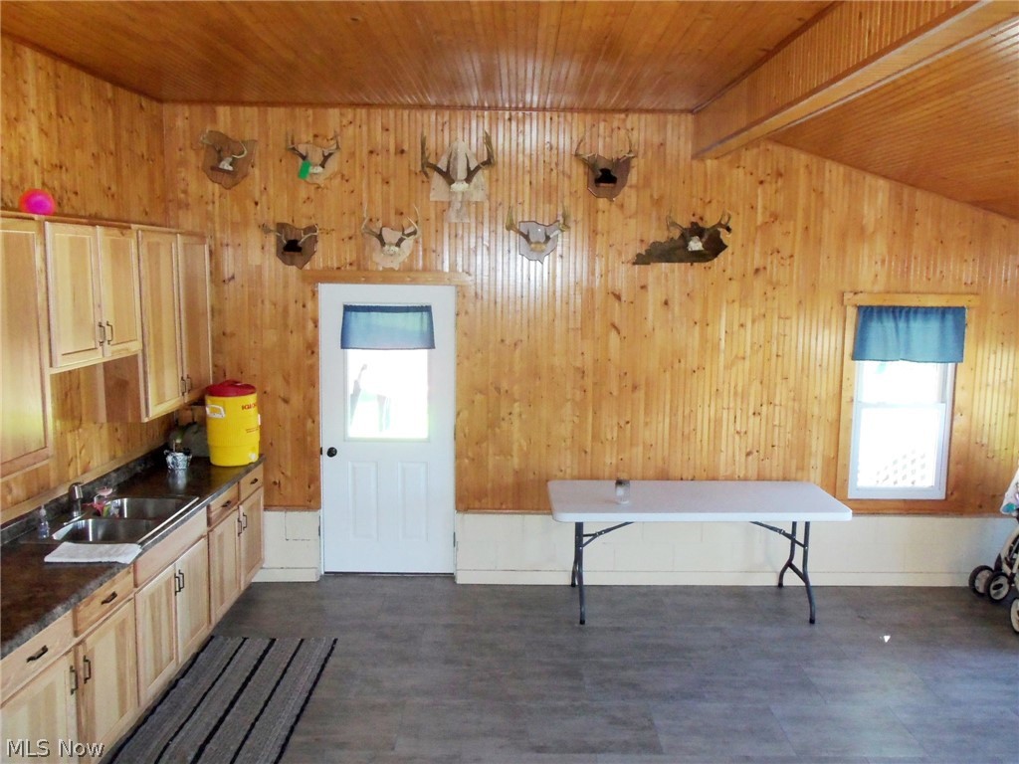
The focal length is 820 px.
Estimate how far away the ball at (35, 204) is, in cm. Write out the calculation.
Opposite edges: (19, 203), (55, 203)
Actual span ≈ 16.4 cm
Span in pixels = 55 - 19 = 36 px
Distance from the camera = focal length · actual span / span in pixels = 820 · 16.4 / 36 = 373.6 cm
